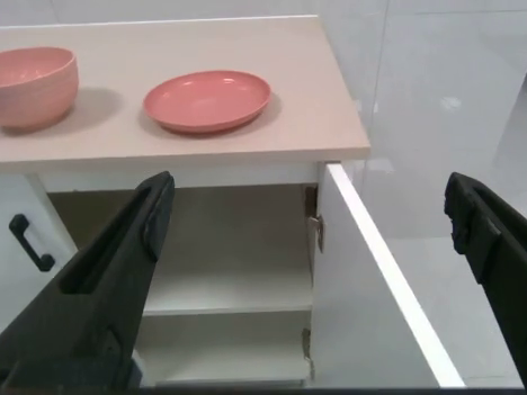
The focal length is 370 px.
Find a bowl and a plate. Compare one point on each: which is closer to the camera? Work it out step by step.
Bowl: at (14, 86), depth ~ 40.7 cm
Plate: at (206, 101), depth ~ 52.0 cm
Compare the depths: 40.7 < 52.0
Answer: bowl
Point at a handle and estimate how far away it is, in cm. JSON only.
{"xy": [44, 261], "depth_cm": 53.3}
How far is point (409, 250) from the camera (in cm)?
123.8
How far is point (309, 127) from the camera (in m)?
0.455
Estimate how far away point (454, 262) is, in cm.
119.6
